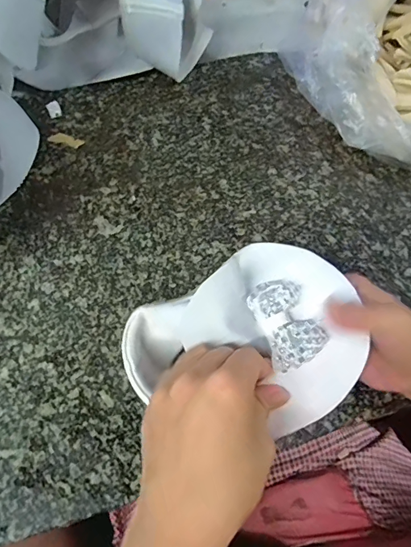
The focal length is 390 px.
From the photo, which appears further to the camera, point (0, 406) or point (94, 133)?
point (94, 133)

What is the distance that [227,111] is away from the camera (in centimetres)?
40.3

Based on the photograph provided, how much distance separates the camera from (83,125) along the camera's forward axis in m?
0.382

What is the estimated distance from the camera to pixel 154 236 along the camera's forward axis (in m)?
0.342

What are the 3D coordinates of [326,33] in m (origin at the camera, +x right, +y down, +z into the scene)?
(0.097, -0.193, 0.321)

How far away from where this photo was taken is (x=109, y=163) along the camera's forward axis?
0.368 m

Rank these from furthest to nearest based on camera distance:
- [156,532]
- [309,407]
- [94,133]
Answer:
[94,133] → [309,407] → [156,532]

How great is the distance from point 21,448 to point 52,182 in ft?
0.732

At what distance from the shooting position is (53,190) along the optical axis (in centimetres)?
35.1

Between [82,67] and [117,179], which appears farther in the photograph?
[82,67]

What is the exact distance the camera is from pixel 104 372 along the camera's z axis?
11.60 inches

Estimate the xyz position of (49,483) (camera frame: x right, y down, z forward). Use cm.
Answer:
(-10.6, 14.3, 26.3)

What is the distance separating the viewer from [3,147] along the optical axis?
0.316 m

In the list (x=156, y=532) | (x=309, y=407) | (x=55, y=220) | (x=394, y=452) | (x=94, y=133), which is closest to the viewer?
(x=156, y=532)

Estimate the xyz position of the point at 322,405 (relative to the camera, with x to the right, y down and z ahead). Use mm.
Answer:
(75, 85, 257)

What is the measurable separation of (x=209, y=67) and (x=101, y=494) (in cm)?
41.2

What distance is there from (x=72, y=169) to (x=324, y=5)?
0.928 feet

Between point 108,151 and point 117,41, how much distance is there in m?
0.128

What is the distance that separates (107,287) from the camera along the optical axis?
0.321m

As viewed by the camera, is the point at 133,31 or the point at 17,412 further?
the point at 133,31

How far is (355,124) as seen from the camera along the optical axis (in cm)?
33.5

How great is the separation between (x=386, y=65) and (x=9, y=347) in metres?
0.424

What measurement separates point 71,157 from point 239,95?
0.184 meters
